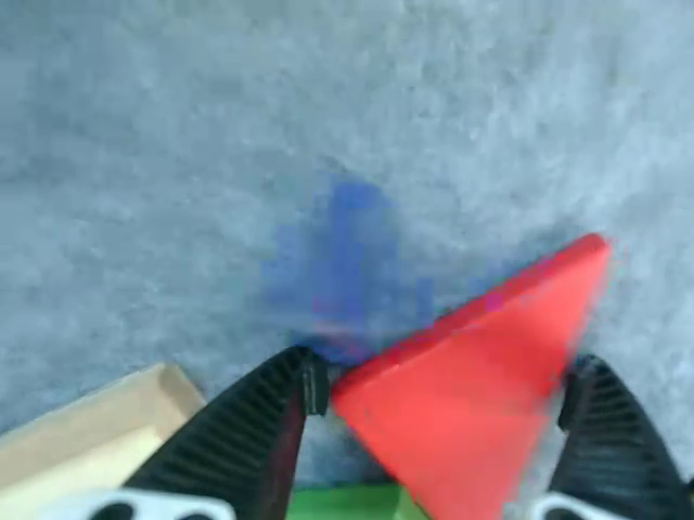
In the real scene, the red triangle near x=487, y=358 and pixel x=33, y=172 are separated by 10.2 cm, point to point.
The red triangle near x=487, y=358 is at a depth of 10.7 cm.
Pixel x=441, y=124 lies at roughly 9.4 cm from the camera.
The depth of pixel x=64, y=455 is 11.7 cm.
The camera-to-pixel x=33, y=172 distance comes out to 9.9 cm.
